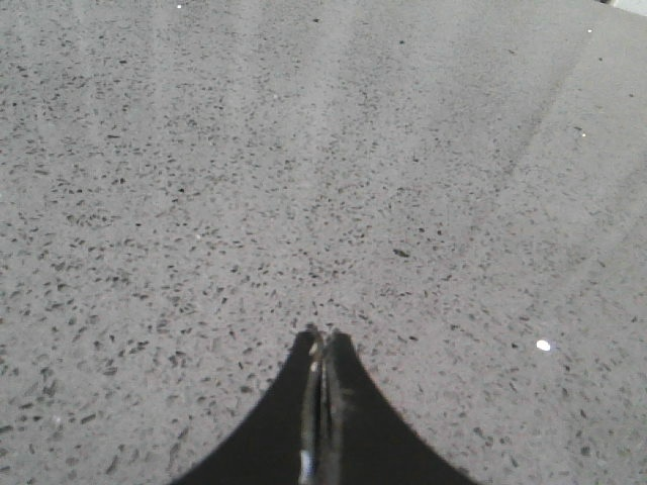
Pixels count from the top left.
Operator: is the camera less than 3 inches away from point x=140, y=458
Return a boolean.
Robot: false
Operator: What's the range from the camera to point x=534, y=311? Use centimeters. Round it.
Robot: 18 centimeters
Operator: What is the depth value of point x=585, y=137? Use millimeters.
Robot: 292 millimeters
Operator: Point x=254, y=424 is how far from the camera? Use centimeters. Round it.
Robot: 8 centimeters
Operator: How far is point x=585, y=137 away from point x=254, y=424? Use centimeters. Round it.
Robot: 28 centimeters
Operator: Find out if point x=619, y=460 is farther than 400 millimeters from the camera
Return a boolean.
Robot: false
